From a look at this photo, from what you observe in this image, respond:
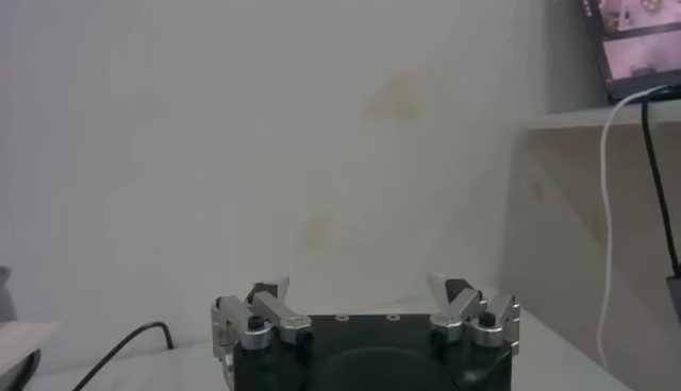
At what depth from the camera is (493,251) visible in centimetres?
58.5

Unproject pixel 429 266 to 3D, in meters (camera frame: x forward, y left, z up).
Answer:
(0.576, -0.141, -0.105)

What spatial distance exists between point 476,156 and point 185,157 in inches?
17.22

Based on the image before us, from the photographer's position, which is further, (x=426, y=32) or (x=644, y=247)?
(x=644, y=247)

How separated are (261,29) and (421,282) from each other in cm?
45.4

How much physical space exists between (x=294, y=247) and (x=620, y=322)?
0.599 m

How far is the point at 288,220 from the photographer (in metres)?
0.532

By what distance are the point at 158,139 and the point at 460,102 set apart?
0.445 metres

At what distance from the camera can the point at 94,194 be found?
0.489m

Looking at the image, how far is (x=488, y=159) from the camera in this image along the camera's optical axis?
0.555 m

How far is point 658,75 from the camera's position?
1.616 feet

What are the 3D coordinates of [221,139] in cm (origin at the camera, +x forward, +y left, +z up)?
(49.9, 17.3, 8.9)

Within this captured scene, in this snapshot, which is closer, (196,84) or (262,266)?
(196,84)

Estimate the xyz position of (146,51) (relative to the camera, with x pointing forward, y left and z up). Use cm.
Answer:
(46.9, 26.6, 20.3)

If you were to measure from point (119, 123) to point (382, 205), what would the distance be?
0.392m

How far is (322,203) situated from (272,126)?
0.134 m

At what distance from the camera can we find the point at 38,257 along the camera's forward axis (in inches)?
19.43

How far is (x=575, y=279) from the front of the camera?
609 mm

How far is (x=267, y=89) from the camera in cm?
49.5

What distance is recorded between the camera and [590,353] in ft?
2.072

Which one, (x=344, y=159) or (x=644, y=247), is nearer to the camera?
(x=344, y=159)
